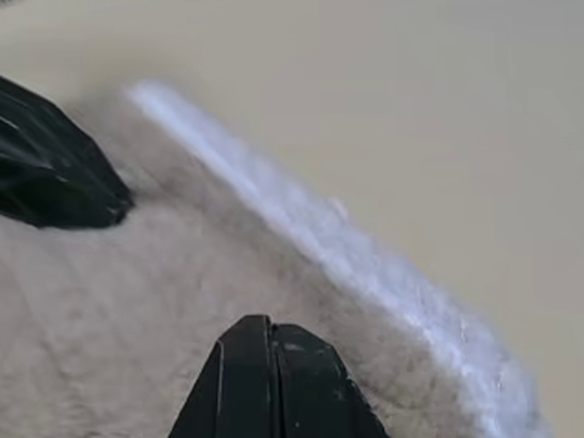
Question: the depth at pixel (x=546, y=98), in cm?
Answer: 27.3

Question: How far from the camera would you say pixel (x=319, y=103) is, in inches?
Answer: 10.7

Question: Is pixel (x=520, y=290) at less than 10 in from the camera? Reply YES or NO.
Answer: YES.

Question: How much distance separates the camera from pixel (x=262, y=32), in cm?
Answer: 32.2

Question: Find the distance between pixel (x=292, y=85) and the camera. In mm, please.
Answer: 282

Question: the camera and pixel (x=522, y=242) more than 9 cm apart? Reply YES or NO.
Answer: YES.

